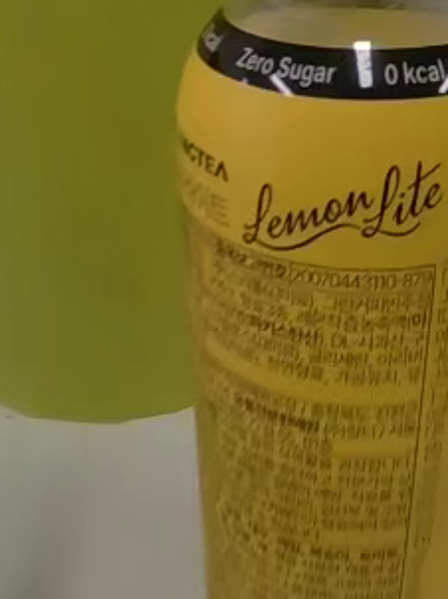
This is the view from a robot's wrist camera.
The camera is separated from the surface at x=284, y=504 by 5.8 inches.
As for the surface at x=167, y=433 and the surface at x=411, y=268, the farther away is the surface at x=167, y=433.
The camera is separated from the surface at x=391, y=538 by 5.8 inches.
